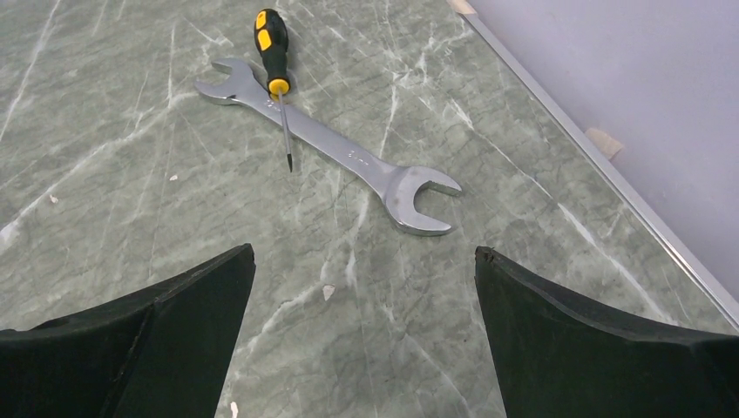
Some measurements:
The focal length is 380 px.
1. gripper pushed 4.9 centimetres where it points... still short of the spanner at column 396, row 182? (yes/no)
Yes
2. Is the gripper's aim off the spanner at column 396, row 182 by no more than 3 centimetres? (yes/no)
No
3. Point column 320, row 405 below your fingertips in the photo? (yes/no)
Yes
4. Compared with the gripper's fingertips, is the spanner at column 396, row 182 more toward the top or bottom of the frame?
Top
